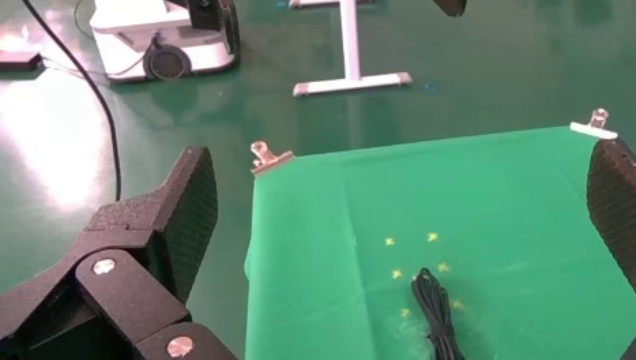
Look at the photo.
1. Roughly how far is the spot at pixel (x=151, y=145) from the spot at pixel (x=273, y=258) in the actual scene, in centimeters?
40.3
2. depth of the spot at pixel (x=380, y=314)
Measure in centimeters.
70.3
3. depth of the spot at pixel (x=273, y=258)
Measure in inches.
30.9
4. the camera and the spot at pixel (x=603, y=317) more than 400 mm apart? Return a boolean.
True
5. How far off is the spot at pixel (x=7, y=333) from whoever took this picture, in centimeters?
9.3
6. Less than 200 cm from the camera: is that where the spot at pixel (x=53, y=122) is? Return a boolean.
True
